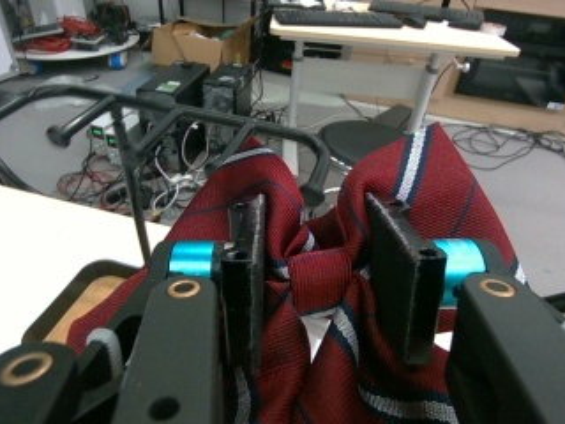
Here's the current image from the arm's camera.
Input: Range to the red striped cloth seen at (316, 265)? Roughly is fine.
Output: 10 cm.
Input: Range to the surface at (207, 27)? Roughly is fine.
Output: 245 cm.
Input: Range to the surface at (528, 209)? Roughly is fine.
Output: 171 cm.
Input: Range to the surface at (53, 228)? Roughly is fine.
Output: 40 cm.
Input: Range to the surface at (403, 272)? Roughly is fine.
Output: 8 cm.
